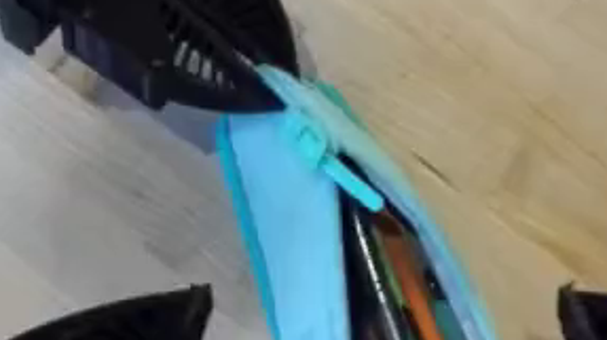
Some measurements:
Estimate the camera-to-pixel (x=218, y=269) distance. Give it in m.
approx. 0.436 m
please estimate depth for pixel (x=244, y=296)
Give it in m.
approx. 0.430 m
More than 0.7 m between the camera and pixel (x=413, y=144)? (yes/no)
no
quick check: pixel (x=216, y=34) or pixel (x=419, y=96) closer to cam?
pixel (x=216, y=34)
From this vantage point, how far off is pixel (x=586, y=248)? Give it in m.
approx. 0.426 m
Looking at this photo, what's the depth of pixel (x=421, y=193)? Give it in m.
approx. 0.440 m
